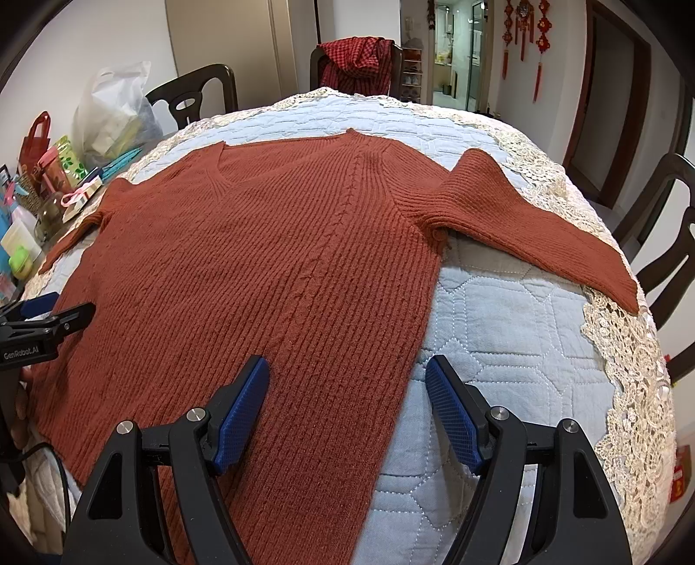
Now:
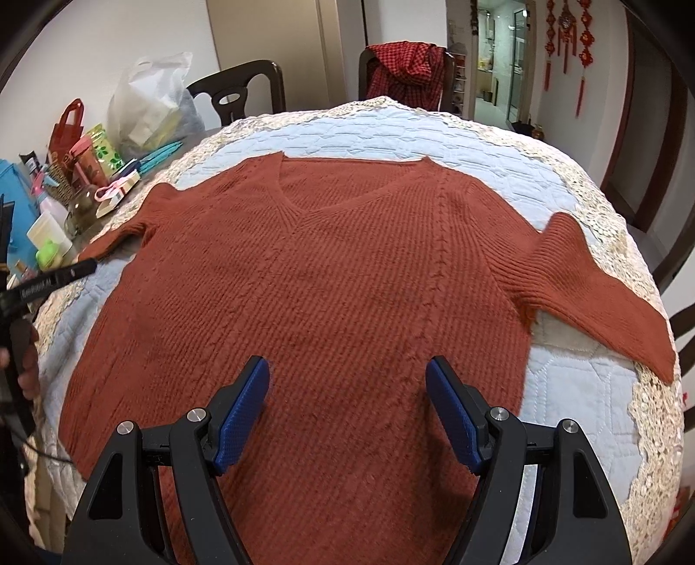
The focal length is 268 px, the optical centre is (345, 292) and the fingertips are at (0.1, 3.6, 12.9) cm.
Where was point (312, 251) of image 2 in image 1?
[234, 210]
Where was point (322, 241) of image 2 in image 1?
[244, 202]
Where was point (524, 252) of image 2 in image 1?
[433, 188]
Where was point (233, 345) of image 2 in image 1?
[160, 287]
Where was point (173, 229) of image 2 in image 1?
[125, 213]
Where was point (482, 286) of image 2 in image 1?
[385, 216]
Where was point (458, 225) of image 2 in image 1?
[369, 175]
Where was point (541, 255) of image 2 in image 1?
[448, 184]
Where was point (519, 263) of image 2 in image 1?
[425, 195]
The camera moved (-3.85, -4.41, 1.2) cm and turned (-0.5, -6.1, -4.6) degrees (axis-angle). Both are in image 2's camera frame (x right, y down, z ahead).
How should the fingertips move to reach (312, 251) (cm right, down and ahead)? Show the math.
In image 1: (234, 210)
Lens distortion: too large to triangulate
Depth by eye ≈ 18.9 cm
Right of the camera = (x − centre x) × depth / focal length = (312 − 345) × 18.9 / 268 = -2.3 cm
Down from the camera = (y − centre y) × depth / focal length = (251 − 292) × 18.9 / 268 = -2.9 cm
Offset = (right, down, depth) − fingertips = (-2.3, -2.9, 18.9) − (0.1, 3.6, 12.9) = (-2.4, -6.5, 6.0) cm
Would the fingertips close on that exact spot? no
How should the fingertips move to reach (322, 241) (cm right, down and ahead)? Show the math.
In image 1: (244, 202)
Lens distortion: too large to triangulate
Depth by eye ≈ 19.7 cm
Right of the camera = (x − centre x) × depth / focal length = (322 − 345) × 19.7 / 268 = -1.7 cm
Down from the camera = (y − centre y) × depth / focal length = (241 − 292) × 19.7 / 268 = -3.7 cm
Offset = (right, down, depth) − fingertips = (-1.7, -3.7, 19.7) − (0.1, 3.6, 12.9) = (-1.8, -7.3, 6.8) cm
Would the fingertips close on that exact spot? no
